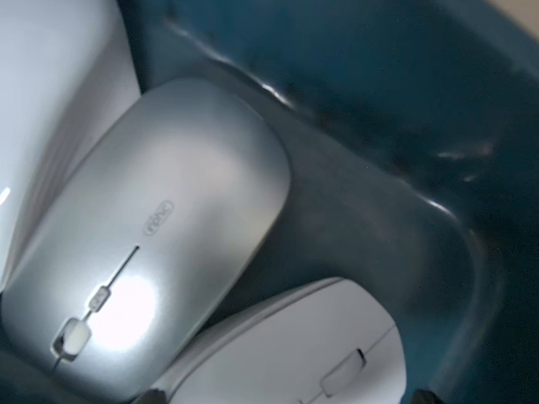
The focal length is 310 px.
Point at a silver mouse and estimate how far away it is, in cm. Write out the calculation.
Position in the image: (148, 238)
Opposite edges: (69, 182), (225, 294)
Size in the image = √((225 − 69)² + (294 − 182)²) = 192 px
Real size ≈ 5.3 cm
Depth = focal length × real size / size in the image = 310 × 5.3 / 192 = 8.6 cm
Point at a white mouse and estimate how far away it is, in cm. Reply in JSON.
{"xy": [284, 387], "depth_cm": 9.8}
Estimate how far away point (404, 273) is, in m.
0.125
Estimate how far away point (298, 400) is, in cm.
9.8
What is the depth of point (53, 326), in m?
0.092
